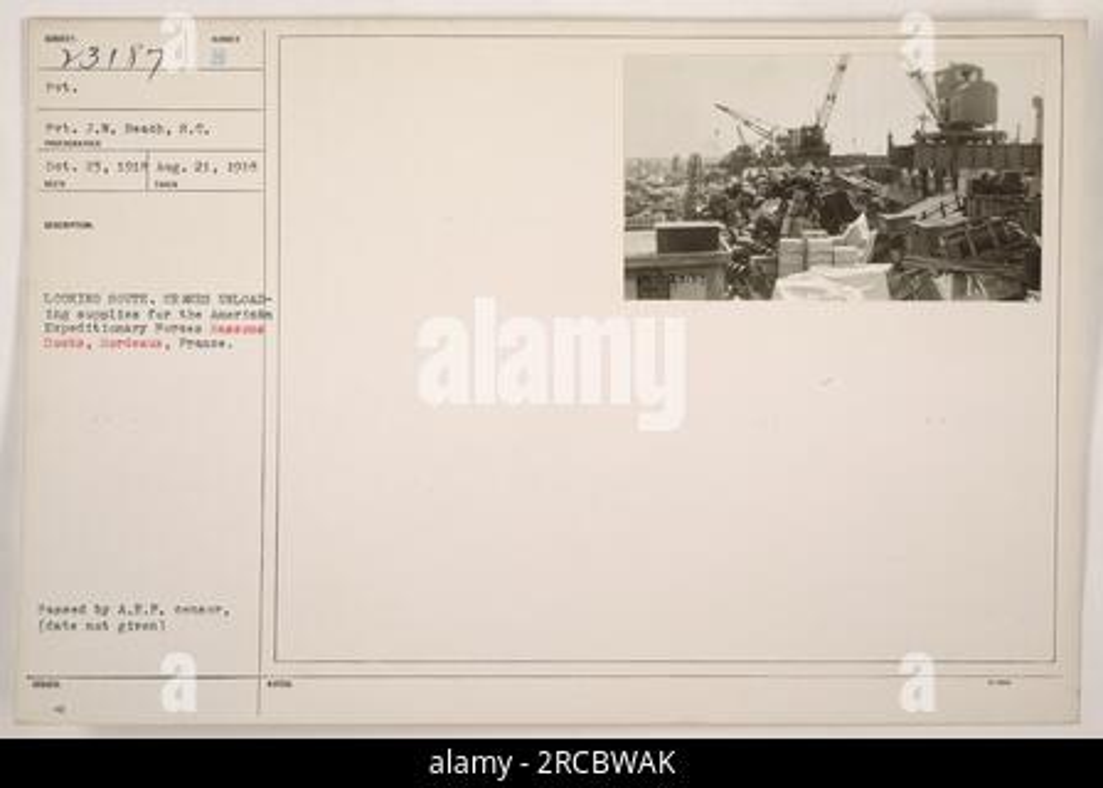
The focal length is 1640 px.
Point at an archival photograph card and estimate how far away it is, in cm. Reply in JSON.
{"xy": [550, 370], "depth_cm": 43.5}
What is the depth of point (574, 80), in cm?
43.3
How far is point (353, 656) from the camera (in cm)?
43.6
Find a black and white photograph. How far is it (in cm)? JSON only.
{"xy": [835, 178], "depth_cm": 43.5}
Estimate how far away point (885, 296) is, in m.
0.43
